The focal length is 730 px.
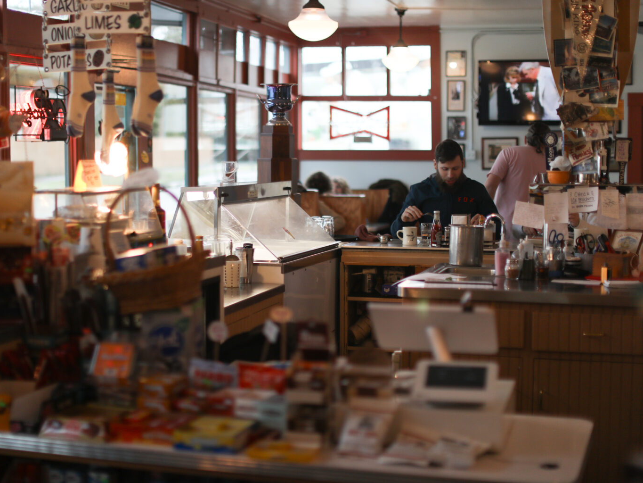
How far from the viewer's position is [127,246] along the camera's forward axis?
2.31 m

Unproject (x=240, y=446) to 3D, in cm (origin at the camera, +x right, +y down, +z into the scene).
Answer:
(-18, 45, 158)

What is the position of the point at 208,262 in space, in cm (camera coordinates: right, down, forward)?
(-41, 7, 260)

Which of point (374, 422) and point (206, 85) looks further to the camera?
point (206, 85)

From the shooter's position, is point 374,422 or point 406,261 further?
point 406,261

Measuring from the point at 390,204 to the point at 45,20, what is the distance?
18.9 feet

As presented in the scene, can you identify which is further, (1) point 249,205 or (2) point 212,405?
(1) point 249,205

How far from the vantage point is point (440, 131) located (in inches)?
370

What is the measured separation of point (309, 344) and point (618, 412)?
2078 mm

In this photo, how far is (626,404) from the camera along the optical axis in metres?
3.14

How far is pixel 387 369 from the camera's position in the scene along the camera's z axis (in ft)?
5.26

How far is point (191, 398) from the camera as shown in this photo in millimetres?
1706

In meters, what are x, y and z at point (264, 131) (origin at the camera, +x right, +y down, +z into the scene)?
(-0.41, -0.79, 5.19)

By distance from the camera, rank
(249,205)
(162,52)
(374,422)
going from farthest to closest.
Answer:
(162,52)
(249,205)
(374,422)

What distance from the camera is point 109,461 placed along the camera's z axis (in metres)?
1.67

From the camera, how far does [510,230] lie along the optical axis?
6.62m

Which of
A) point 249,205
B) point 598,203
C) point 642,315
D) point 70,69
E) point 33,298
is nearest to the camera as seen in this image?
point 33,298

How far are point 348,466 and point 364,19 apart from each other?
791cm

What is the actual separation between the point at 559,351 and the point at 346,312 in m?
2.14

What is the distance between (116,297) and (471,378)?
3.01ft

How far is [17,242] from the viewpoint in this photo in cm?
197

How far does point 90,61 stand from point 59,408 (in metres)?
1.29

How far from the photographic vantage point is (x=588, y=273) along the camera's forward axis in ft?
11.7
